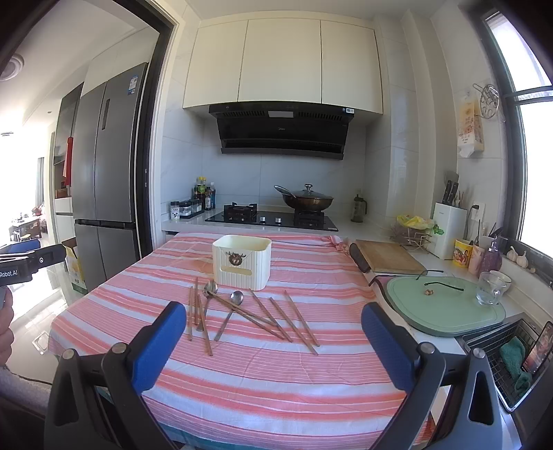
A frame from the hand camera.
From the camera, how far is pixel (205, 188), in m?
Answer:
Approximately 1.515 metres.
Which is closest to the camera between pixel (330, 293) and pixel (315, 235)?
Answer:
Pixel (330, 293).
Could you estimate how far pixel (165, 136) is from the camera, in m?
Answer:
Approximately 1.028 metres.
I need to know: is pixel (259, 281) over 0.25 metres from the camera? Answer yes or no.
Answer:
Yes.
